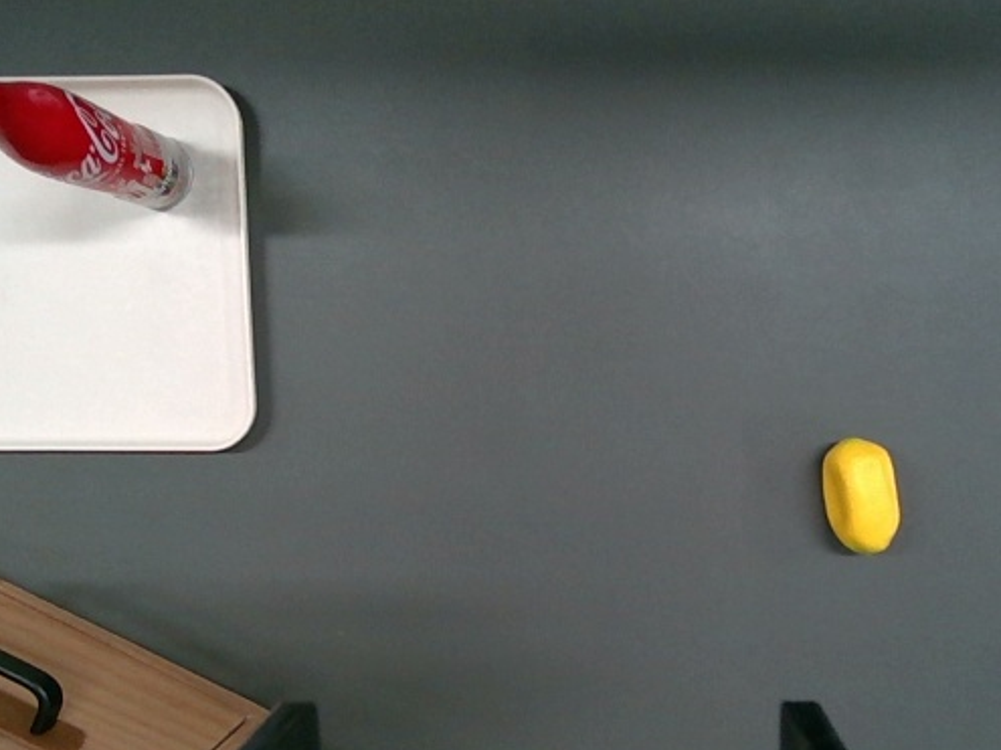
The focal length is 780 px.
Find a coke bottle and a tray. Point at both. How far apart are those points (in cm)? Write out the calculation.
Coke bottle: at (57, 134), depth: about 43.7 cm
Tray: at (92, 312), depth: about 56.8 cm
Gap across the image: about 10.1 cm
Depth gap = 56.8 - 43.7 = 13.1 cm
Straight-line distance = sqrt(gap across the image^2 + depth gap^2) = sqrt(10.1^2 + 13.1^2) = 16.5 cm
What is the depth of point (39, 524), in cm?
58.7
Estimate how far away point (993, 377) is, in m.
0.563
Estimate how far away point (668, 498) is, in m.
0.576
